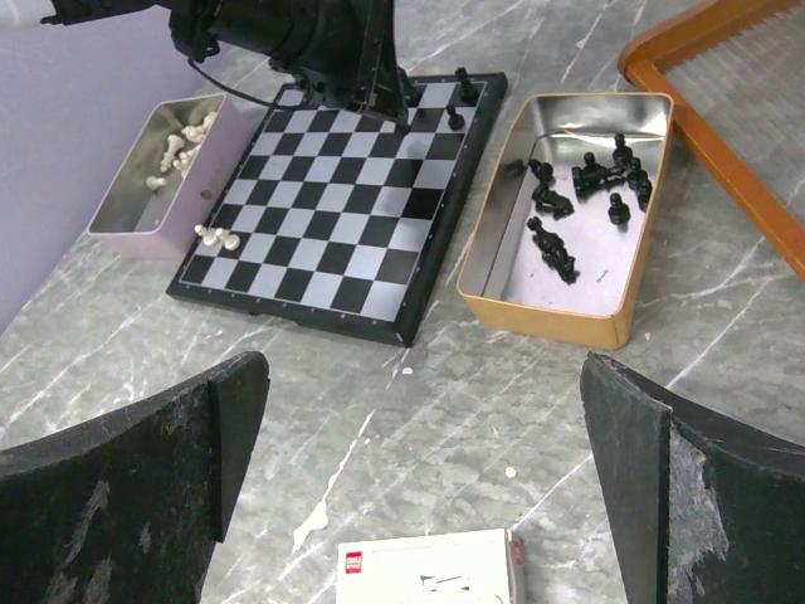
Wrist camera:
the checkered board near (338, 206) distance (gripper tips):
38.9 cm
